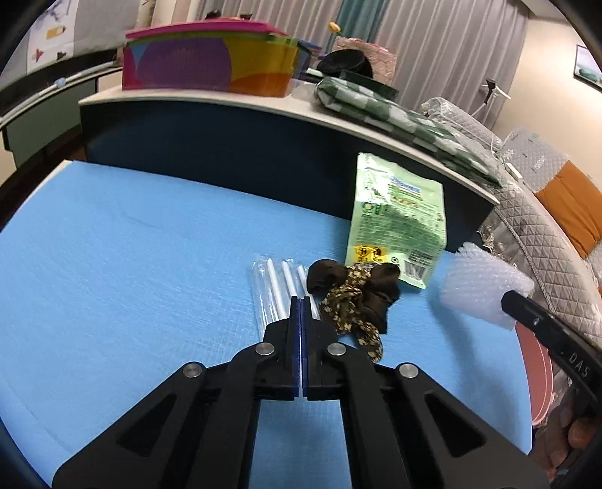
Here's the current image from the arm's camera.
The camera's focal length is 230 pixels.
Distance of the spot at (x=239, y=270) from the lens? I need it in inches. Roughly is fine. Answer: 7 inches.
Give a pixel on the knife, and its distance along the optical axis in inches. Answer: The camera can't see the knife from here.
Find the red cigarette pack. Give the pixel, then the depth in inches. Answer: I can't spot any red cigarette pack.
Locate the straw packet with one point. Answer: (x=275, y=293)
